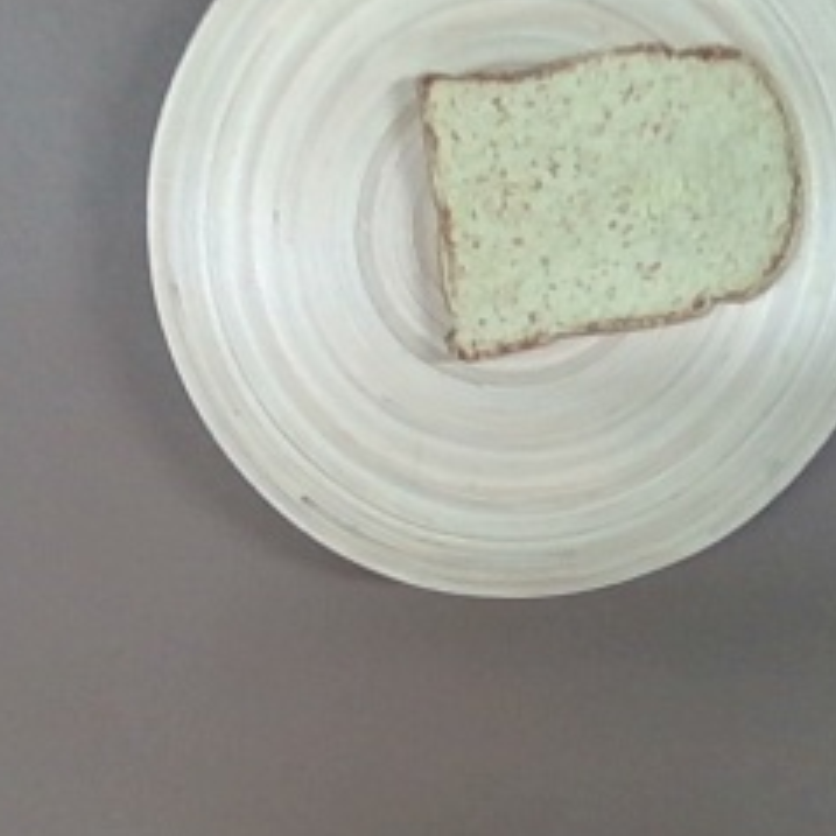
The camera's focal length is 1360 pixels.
Prompt: Suppose the image were accidentally flipped top-to-bottom. On which side of centre would the bread at [606, 201] then be, right or left? Return JSON.
Response: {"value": "right"}

Prompt: A person stands in front of the camera, facing it. Which of their hands, right or left, is farther from the bread at [606, 201]? Return JSON.
Response: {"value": "right"}

